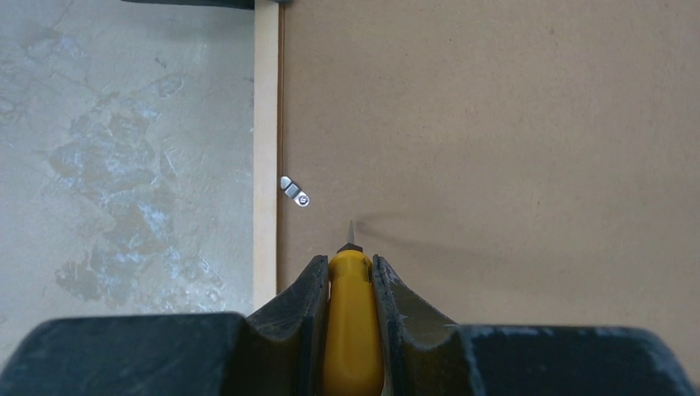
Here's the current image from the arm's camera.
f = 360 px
Q: Could you check if the spot at pixel (100, 271) is closer to the camera than 10 cm?
A: no
Q: which one closer to camera, the spot at pixel (489, 77) or the spot at pixel (175, 170)?
A: spot at pixel (489, 77)
Q: From the camera, how far is the spot at pixel (467, 261) in cm? Just the number.
A: 20.8
Q: Which lies at a shorter distance from the camera: the spot at pixel (75, 136) or the spot at pixel (466, 288)?
A: spot at pixel (466, 288)
Q: How far is the spot at pixel (283, 228) from where the picture was taken in cm? Just the number.
A: 22.6
